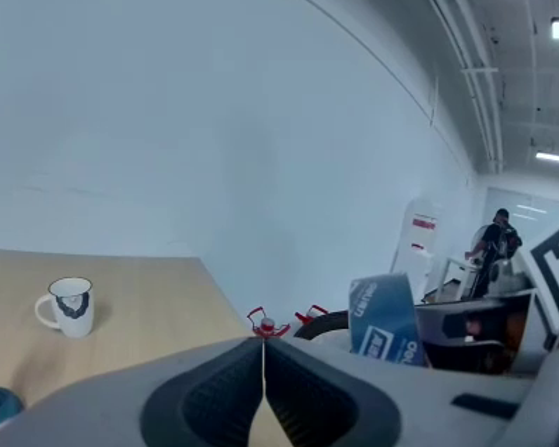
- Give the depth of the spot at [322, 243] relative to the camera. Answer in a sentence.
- The spot at [322, 243] sits about 121.8 cm away.
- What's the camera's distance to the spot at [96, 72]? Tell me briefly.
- Looks like 46.8 cm.
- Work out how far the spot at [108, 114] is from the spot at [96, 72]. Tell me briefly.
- Looks like 16.3 cm.
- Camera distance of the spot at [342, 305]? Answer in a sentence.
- The spot at [342, 305] sits about 149.5 cm away.
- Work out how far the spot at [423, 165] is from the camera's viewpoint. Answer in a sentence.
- I'd estimate 190.0 cm.
